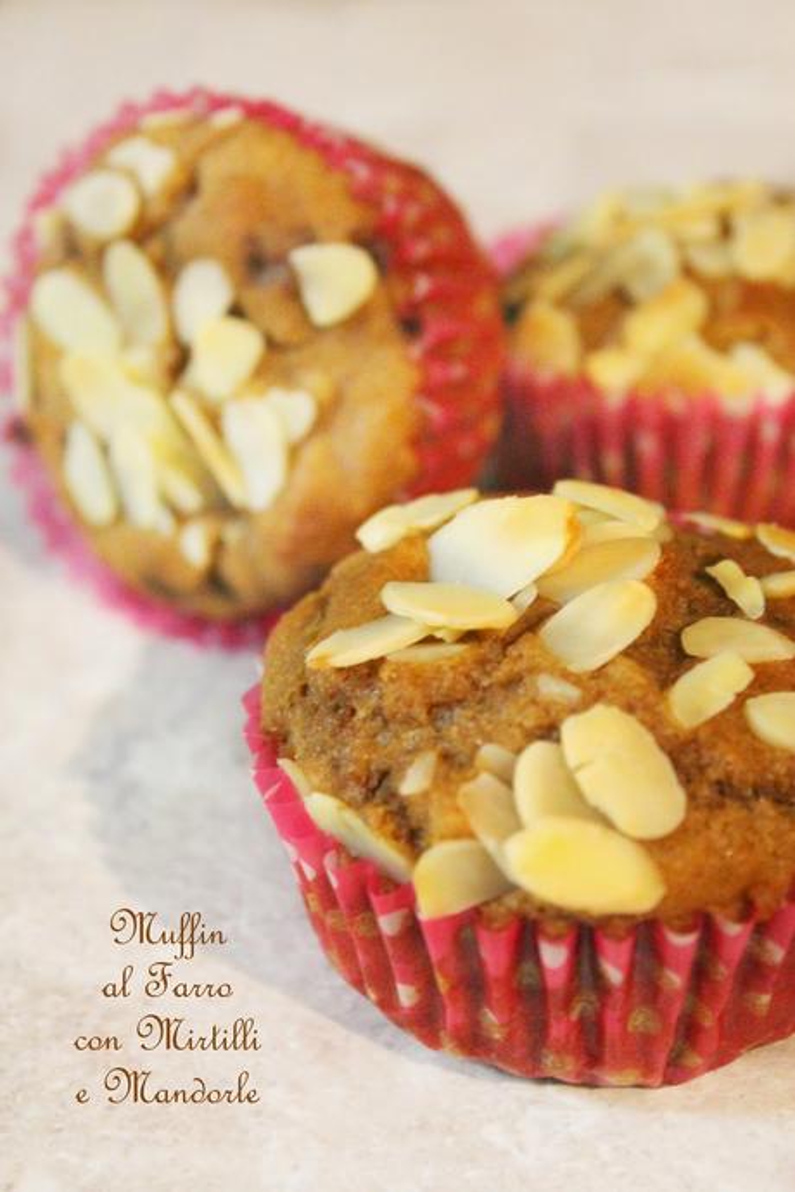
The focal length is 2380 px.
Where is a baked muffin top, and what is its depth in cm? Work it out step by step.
Position in the image: (218, 360)
Endpoints: (190, 111), (246, 608)
Size in the image = √((246 − 190)² + (608 − 111)²) = 500 px
Real size ≈ 6.9 cm
Distance from the camera = focal length × real size / size in the image = 2380 × 6.9 / 500 = 32.8 cm
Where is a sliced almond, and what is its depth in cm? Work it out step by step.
Position in the image: (585, 868)
Endpoints: (505, 845), (664, 890)
Size in the image = √((664 − 505)² + (890 − 845)²) = 165 px
Real size ≈ 1.7 cm
Distance from the camera = focal length × real size / size in the image = 2380 × 1.7 / 165 = 24.5 cm
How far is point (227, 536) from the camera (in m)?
0.333
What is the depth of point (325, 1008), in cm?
28.8
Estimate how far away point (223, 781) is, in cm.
32.5
